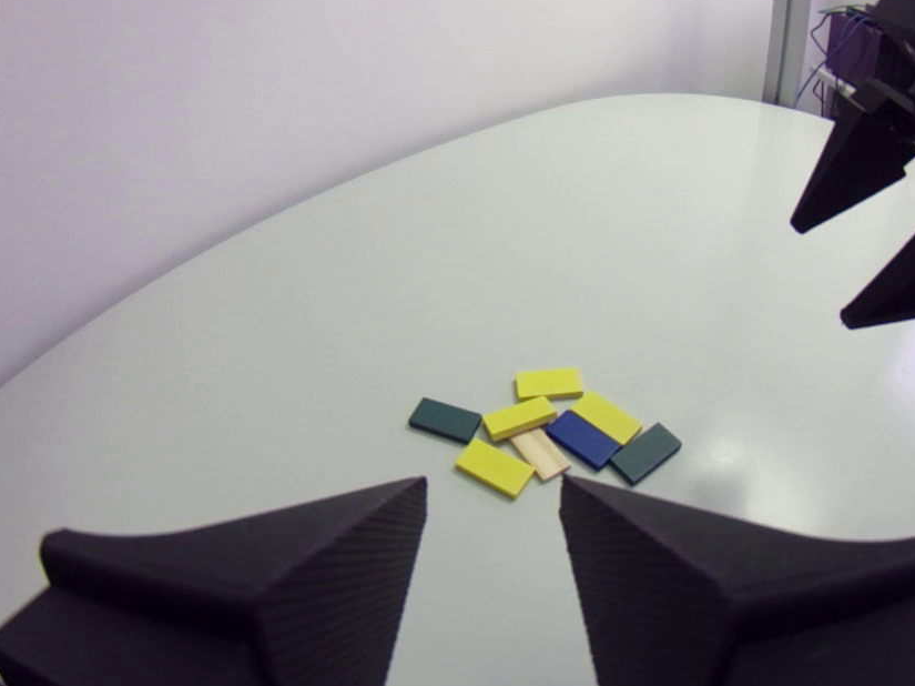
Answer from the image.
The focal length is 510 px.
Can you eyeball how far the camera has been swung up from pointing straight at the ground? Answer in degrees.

47 degrees

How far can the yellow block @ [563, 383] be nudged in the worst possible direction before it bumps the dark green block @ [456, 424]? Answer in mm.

29 mm

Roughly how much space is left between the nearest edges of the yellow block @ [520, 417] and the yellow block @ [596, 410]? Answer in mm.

15 mm

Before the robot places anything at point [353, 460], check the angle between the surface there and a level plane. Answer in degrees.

0 degrees

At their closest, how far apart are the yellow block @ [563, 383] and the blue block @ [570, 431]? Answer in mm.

16 mm

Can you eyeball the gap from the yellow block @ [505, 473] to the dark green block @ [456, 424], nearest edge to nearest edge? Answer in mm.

9 mm

